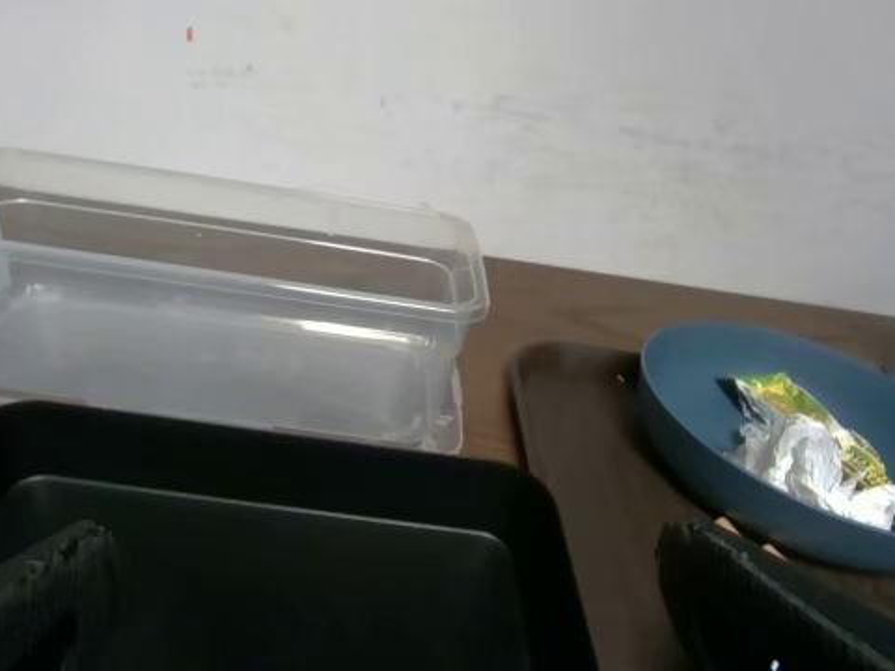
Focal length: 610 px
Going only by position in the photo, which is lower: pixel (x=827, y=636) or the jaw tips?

Pixel (x=827, y=636).

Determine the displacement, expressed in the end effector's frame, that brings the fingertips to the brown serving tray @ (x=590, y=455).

Right by 128 millimetres; down by 159 millimetres; forward by 233 millimetres.

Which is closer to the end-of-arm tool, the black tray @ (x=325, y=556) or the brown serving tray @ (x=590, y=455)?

The black tray.

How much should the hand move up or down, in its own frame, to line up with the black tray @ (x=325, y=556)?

Down by 147 millimetres.

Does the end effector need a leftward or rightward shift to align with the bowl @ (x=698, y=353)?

Right.

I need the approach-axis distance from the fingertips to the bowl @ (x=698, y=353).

323 millimetres.

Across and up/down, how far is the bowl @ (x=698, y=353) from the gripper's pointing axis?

Right by 231 millimetres; down by 134 millimetres.

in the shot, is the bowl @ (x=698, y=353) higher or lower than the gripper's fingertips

Higher.

